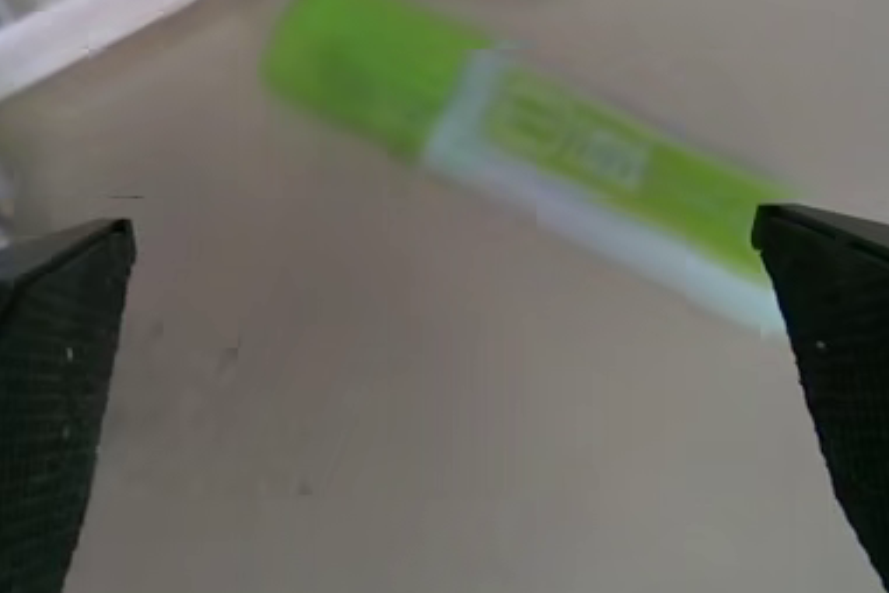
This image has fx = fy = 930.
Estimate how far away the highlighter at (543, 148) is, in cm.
16.1
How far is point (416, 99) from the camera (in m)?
0.16
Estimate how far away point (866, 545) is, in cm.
8.0
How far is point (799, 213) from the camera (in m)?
0.10
